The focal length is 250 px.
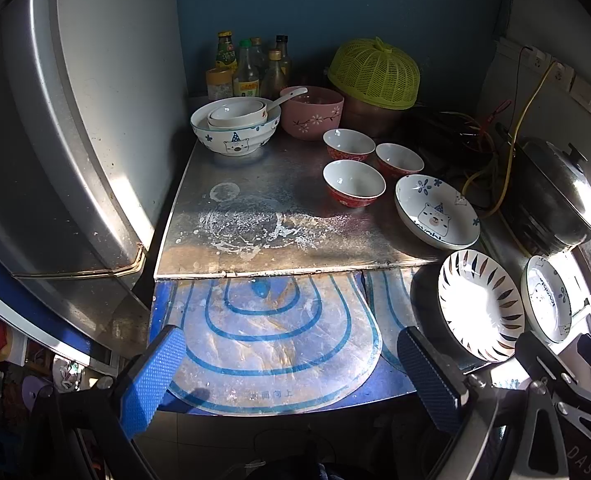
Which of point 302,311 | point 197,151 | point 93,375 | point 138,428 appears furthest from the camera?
point 93,375

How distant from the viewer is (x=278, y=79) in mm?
516

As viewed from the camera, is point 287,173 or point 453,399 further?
point 287,173

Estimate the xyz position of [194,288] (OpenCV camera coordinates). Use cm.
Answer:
(-14.3, 6.6, 33.3)

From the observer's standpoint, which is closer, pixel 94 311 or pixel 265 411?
pixel 265 411

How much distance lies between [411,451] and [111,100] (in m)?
0.957

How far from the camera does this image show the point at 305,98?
555mm

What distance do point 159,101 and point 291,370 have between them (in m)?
0.544

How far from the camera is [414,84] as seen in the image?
0.463 metres

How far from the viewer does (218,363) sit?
268 mm

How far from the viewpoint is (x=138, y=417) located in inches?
2.29

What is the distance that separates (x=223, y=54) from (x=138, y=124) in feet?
1.021

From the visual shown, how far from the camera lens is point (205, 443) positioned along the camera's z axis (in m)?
0.699

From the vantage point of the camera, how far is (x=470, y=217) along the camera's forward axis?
15.80 inches

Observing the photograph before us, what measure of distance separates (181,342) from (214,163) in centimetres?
44.8

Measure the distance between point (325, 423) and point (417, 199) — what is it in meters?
0.844

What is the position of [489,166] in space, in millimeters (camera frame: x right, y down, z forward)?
(447, -177, 444)

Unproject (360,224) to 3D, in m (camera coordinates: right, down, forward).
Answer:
(0.107, -0.025, 0.408)

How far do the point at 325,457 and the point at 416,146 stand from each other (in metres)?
1.085

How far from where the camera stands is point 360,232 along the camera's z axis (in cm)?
39.8

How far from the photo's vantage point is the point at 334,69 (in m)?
0.495

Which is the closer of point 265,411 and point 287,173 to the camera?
point 265,411

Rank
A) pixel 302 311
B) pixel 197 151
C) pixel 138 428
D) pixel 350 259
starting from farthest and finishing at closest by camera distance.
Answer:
pixel 197 151 → pixel 350 259 → pixel 302 311 → pixel 138 428
